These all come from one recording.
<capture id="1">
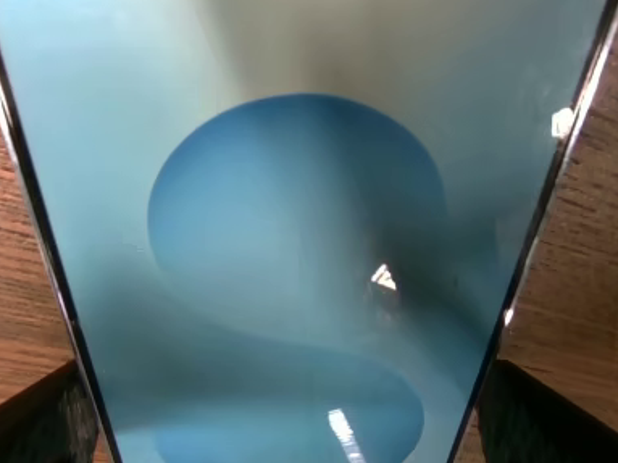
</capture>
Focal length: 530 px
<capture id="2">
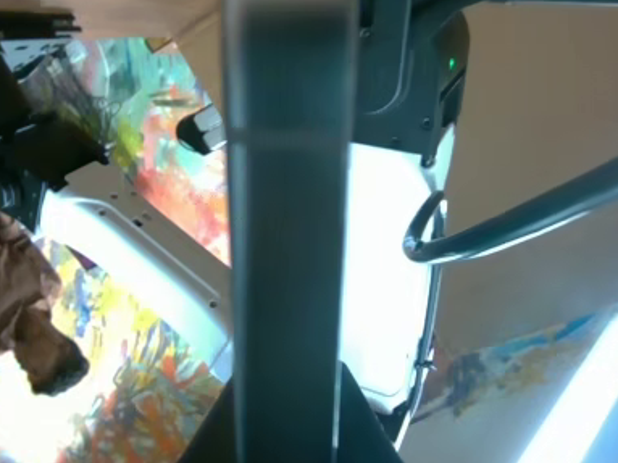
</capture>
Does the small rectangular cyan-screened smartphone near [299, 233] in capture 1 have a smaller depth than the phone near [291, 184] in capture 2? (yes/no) No.
